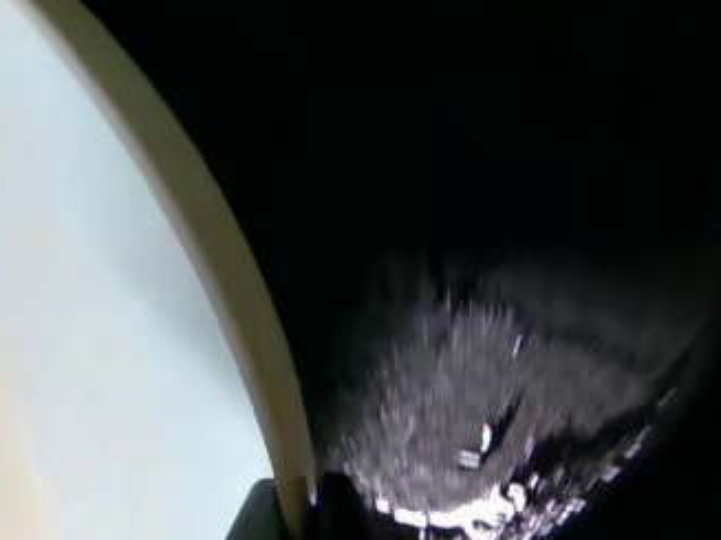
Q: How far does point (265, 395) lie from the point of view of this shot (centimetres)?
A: The distance from the camera to point (265, 395) is 9.5 centimetres.
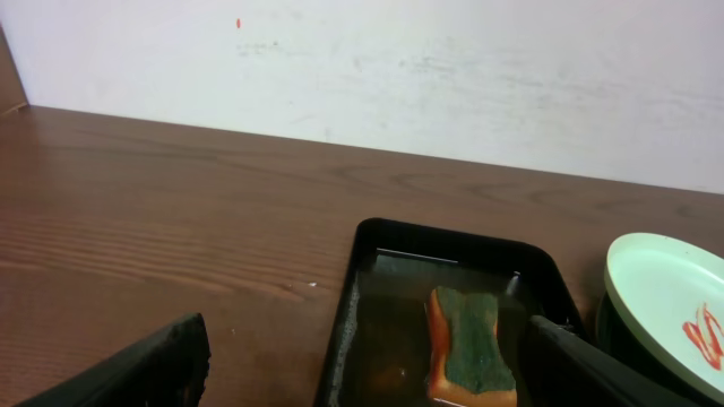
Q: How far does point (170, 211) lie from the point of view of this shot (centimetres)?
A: The distance from the camera to point (170, 211) is 39.9 centimetres.
